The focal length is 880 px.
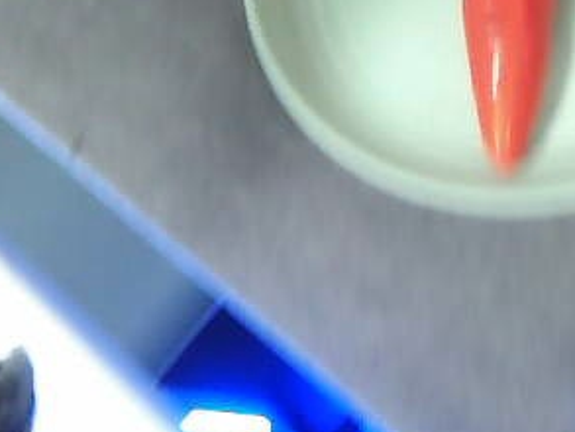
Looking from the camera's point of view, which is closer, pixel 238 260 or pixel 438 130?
pixel 438 130

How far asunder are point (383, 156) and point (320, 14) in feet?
0.20

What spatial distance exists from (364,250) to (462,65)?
2.87 inches

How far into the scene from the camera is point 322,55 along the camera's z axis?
317mm

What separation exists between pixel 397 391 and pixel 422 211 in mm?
63

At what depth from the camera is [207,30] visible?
34.7cm

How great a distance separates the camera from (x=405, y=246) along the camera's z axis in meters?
0.31

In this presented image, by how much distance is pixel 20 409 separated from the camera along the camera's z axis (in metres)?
0.10

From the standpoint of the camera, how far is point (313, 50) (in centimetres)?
31.8

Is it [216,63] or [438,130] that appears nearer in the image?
[438,130]

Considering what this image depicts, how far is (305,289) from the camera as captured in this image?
1.041 feet

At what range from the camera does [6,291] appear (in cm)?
36.3

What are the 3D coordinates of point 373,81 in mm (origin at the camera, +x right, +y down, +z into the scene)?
(31, -48, 313)

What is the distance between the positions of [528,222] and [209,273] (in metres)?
0.12

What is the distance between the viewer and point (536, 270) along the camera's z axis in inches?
11.42

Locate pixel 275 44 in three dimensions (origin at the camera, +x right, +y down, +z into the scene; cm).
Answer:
(-0.4, -6.1, 31.5)

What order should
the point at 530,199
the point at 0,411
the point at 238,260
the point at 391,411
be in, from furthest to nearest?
the point at 238,260
the point at 391,411
the point at 530,199
the point at 0,411

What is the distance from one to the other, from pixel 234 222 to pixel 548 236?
11.4cm

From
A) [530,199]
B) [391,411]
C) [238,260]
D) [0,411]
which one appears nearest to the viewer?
[0,411]

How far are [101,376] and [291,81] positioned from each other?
13.5 cm

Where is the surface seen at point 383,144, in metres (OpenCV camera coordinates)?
(0.033, -0.025, 0.302)

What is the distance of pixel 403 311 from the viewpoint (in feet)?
1.00

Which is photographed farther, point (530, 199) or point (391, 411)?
point (391, 411)
